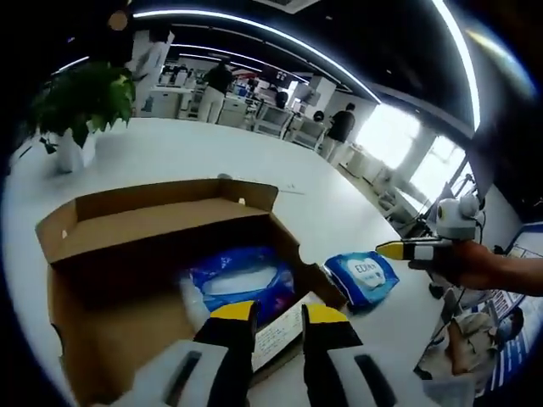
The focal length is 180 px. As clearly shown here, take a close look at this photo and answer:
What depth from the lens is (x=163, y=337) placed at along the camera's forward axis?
13.5cm

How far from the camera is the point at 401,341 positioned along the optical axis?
24.2 cm

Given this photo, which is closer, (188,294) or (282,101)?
(188,294)

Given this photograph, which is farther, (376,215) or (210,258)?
(376,215)

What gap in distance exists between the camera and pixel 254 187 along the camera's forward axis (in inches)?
10.95

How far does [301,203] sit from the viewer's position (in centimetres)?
49.7

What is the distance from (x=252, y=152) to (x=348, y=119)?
2.93m

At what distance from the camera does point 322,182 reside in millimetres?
704

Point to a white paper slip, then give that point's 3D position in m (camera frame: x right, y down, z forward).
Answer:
(280, 331), at (0.001, 0.107, 0.147)

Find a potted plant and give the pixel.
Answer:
[78, 106]

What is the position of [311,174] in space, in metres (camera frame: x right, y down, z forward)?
(0.135, -0.187, 0.721)

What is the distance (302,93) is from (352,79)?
1.85 metres

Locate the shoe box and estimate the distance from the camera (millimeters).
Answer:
[161, 254], 160 millimeters

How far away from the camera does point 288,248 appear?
0.738 feet

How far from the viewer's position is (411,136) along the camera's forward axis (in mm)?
3143

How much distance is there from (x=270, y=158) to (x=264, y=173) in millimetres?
155

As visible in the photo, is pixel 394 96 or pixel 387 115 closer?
pixel 394 96

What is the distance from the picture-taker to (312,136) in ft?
8.81

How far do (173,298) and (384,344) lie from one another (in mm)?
361

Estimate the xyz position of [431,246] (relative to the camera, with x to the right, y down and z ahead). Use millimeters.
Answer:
(212, 38, 180)
